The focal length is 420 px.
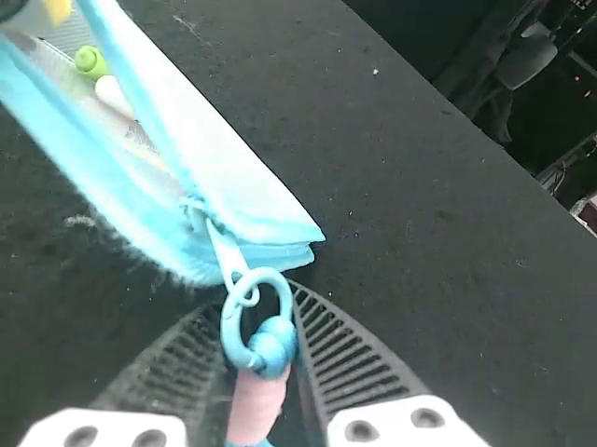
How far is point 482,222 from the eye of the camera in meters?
0.364

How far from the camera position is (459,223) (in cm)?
35.4

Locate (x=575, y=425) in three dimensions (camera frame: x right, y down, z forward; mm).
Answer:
(197, 145, 293)

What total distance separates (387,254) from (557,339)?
0.489 feet

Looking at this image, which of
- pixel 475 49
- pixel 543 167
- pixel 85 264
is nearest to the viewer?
pixel 85 264

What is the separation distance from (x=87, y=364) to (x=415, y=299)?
21.3 centimetres

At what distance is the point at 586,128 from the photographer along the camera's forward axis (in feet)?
4.875

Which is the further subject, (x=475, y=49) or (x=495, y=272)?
(x=475, y=49)

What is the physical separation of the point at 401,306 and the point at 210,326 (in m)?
0.212

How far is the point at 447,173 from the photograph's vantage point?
0.380m

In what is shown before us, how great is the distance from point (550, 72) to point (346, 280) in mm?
1534

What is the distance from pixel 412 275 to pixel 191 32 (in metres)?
0.276

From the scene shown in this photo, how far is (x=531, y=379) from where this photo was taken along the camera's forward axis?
0.987ft

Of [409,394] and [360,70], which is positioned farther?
[360,70]

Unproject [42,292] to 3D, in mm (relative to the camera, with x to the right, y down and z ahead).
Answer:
(-137, 40, 231)

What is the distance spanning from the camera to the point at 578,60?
138.1 centimetres

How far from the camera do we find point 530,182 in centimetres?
41.2

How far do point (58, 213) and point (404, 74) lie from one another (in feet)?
1.123

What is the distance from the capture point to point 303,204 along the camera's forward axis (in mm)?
314

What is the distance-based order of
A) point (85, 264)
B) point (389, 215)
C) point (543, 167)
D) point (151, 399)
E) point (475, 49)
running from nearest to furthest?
point (151, 399), point (85, 264), point (389, 215), point (475, 49), point (543, 167)

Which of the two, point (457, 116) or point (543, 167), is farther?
point (543, 167)

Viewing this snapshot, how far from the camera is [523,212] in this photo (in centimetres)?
38.7

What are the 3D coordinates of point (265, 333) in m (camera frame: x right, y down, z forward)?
(-0.008, 0.032, 0.116)
